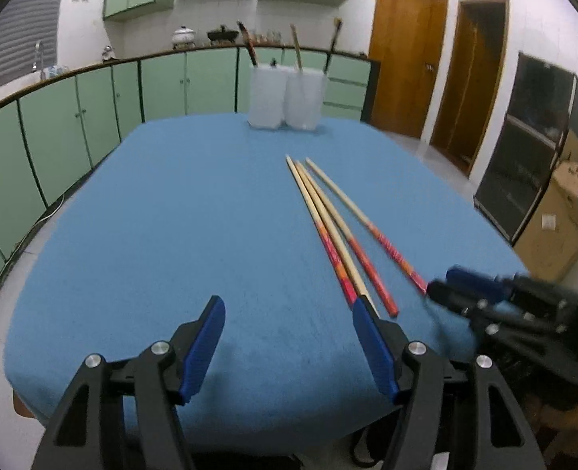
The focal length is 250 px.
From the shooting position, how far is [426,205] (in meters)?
0.288

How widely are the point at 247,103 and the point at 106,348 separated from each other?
85.80 inches

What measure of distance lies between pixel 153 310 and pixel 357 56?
2.241m

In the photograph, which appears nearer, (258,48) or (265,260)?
(265,260)

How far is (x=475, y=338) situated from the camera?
142 millimetres

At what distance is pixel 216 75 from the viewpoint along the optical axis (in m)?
1.714

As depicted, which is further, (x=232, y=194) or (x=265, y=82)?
(x=265, y=82)

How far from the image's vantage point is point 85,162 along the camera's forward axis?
1182mm

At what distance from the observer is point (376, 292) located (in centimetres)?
17.4

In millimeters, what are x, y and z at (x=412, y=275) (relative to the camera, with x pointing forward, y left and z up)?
(186, -103, -33)

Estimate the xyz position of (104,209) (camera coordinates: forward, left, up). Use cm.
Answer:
(21.9, 20.7, 2.9)

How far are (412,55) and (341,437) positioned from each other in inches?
123.10

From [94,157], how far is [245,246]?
180.6 cm

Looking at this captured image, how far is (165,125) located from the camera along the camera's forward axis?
1.475 feet

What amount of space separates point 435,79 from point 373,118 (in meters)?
0.993

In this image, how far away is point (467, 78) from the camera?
188.1 cm

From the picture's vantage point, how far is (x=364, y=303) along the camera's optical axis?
0.356ft

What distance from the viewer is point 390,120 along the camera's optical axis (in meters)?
2.508

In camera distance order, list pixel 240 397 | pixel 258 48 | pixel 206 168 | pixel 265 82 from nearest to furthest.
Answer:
pixel 240 397, pixel 206 168, pixel 265 82, pixel 258 48

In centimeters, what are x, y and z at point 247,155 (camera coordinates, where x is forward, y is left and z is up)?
(33.5, 5.8, 11.2)

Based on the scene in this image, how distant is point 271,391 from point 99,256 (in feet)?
0.590

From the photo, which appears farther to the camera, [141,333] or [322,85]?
[322,85]

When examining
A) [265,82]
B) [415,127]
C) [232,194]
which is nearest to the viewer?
[232,194]
